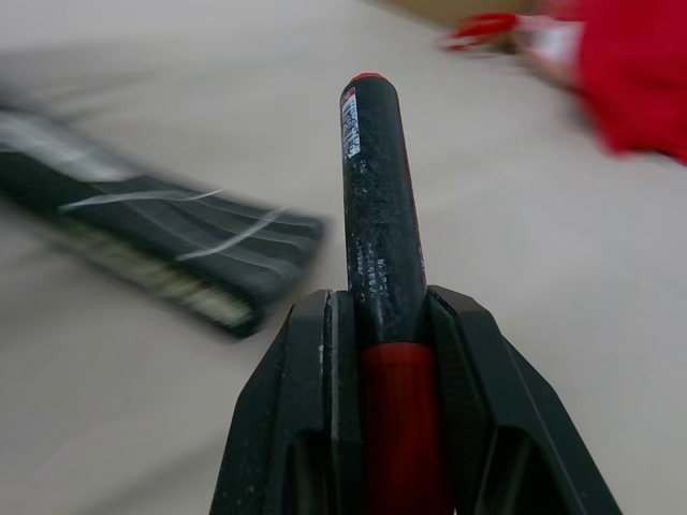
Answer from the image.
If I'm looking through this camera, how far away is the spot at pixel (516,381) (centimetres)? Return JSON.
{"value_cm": 6.2}
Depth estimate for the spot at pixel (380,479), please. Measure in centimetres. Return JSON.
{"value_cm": 6.8}
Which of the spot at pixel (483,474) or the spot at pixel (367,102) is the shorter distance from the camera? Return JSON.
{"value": "spot at pixel (483,474)"}
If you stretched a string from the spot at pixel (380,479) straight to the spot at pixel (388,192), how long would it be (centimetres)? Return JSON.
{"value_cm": 6.1}
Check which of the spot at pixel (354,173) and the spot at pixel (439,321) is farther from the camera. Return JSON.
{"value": "spot at pixel (354,173)"}
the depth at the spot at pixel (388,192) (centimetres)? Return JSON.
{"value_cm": 10.0}
